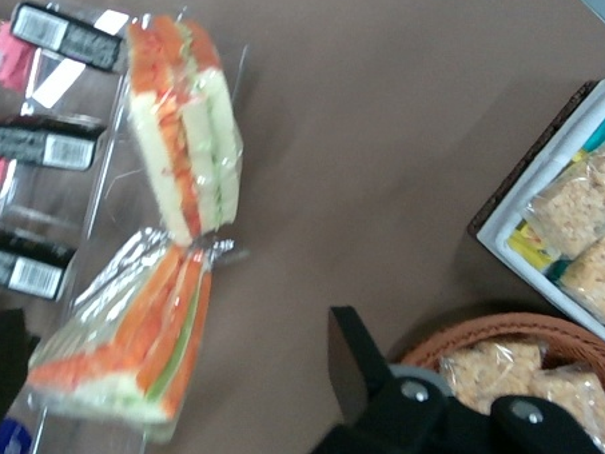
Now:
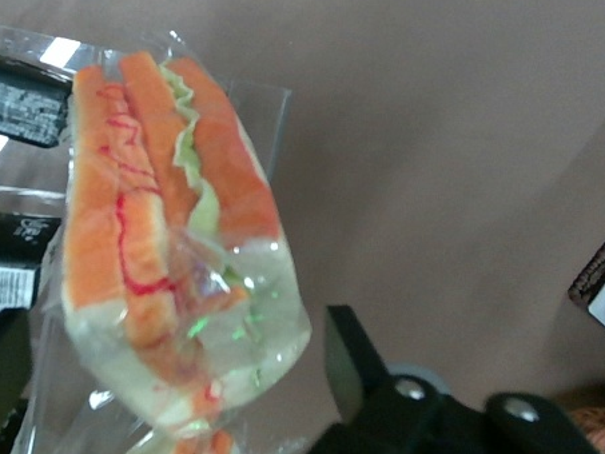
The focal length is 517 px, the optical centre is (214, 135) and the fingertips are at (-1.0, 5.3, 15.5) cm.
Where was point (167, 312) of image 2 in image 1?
[173, 106]
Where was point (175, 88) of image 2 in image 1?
[182, 31]
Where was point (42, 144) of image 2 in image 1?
[102, 69]
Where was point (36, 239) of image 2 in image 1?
[93, 131]
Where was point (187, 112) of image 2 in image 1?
[187, 39]
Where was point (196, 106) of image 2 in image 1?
[192, 36]
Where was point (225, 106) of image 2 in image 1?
[207, 37]
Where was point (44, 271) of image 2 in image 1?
[97, 148]
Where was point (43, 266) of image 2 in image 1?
[98, 142]
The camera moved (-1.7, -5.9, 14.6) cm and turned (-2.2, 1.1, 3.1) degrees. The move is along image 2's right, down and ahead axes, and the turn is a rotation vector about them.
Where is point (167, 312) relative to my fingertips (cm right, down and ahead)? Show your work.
Match in image 1: (173, 106)
Lens distortion: small
Without the rotation = (173, 106) rotated by (2.2, -1.1, -3.1) degrees = (161, 89)
Disparity in y = 89 − 312 = -223 px
Pixels from centre = 89 − 135 = -46 px
Depth = (focal length × move down − pixels from centre × move ahead) ÷ disparity = (517 × (-5.9) − (-46) × 14.6) ÷ (-223) = (-3050.3 − (-671.6)) ÷ (-223) = -2378.7 ÷ (-223) = 10.7 cm
Right of the camera = (x − centre x) × depth ÷ focal length = (167 − 214) × 10.7 ÷ 517 = -1.0 cm
Down from the camera = (y − centre y) × depth ÷ focal length = (312 − 135) × 10.7 ÷ 517 = 3.7 cm
From the fingertips = (right, down, depth) − fingertips = (-1.0, 3.7, 10.7) − (-1.0, 5.3, 15.5) = (0.0, -1.6, -4.8) cm
Would the fingertips close on that exact spot? no
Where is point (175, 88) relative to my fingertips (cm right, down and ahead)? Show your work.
Match in image 1: (182, 31)
Lens distortion: small
Without the rotation = (182, 31) rotated by (2.2, -1.1, -3.1) degrees = (166, 12)
Disparity in y = 12 − 88 = -76 px
Pixels from centre = 12 − 135 = -123 px
Depth = (focal length × move down − pixels from centre × move ahead) ÷ disparity = (517 × (-5.9) − (-123) × 14.6) ÷ (-76) = (-3050.3 − (-1795.8)) ÷ (-76) = -1254.5 ÷ (-76) = 16.5 cm
Right of the camera = (x − centre x) × depth ÷ focal length = (175 − 214) × 16.5 ÷ 517 = -1.2 cm
Down from the camera = (y − centre y) × depth ÷ focal length = (88 − 135) × 16.5 ÷ 517 = -1.5 cm
From the fingertips = (right, down, depth) − fingertips = (-1.2, -1.5, 16.5) − (-1.0, 5.3, 15.5) = (-0.2, -6.8, 1.0) cm
Would the fingertips close on that exact spot? no
